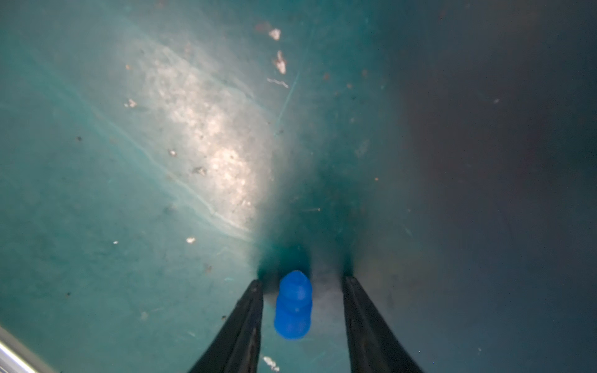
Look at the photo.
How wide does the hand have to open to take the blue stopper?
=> roughly 1.5 cm
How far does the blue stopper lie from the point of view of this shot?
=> roughly 8.6 cm
